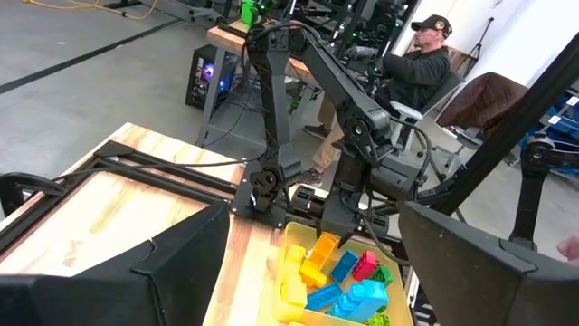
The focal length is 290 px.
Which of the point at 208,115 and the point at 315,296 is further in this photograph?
the point at 208,115

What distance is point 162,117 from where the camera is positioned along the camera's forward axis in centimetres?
230.7

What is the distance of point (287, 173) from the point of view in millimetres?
595

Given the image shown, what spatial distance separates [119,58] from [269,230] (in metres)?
2.93

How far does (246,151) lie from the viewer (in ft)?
7.34

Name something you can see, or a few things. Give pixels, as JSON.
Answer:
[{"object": "seated person", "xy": [424, 62]}]

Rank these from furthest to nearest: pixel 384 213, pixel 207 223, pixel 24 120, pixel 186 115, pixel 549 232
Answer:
pixel 549 232, pixel 186 115, pixel 24 120, pixel 384 213, pixel 207 223

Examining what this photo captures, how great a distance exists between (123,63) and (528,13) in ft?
15.11

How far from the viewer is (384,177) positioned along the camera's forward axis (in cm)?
46.9

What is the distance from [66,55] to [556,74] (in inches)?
127.51

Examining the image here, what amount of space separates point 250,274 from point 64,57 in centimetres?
291.4

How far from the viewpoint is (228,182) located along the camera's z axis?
0.72 m

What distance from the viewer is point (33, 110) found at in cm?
187.4

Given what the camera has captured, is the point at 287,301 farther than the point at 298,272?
No

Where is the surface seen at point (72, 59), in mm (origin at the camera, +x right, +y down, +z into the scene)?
(-1889, -919, 2504)

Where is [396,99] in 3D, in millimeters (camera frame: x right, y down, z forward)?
(747, -472, 2074)

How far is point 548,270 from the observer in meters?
0.06

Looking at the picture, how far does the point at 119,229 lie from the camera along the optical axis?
0.54 m
